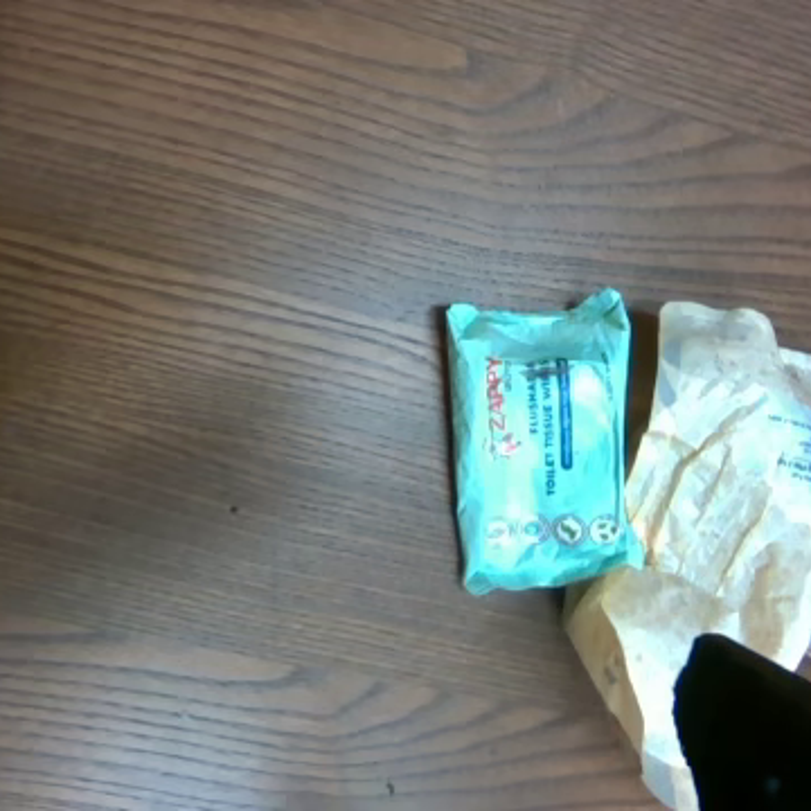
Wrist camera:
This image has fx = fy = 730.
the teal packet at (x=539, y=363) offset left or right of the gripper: right 8.9 cm
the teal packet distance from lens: 30.6 cm
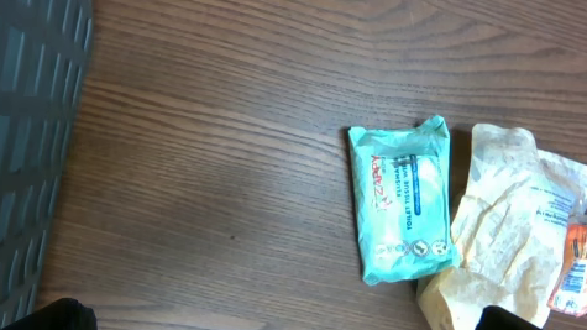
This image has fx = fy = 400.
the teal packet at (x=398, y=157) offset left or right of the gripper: right 8.9 cm
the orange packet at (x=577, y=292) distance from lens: 30.9 cm
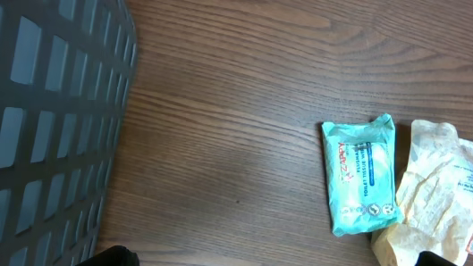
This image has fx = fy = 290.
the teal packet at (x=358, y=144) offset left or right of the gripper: right 8.9 cm
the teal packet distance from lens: 30.6 cm
